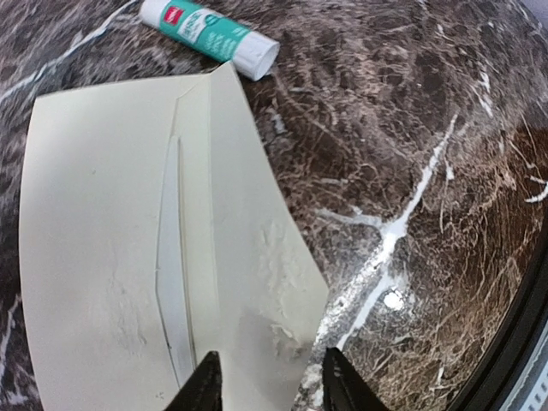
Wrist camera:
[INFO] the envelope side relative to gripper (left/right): left
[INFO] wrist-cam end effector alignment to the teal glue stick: left 39 mm, then up 119 mm
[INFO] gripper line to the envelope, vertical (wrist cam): up 15 mm
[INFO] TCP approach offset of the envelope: 46 mm
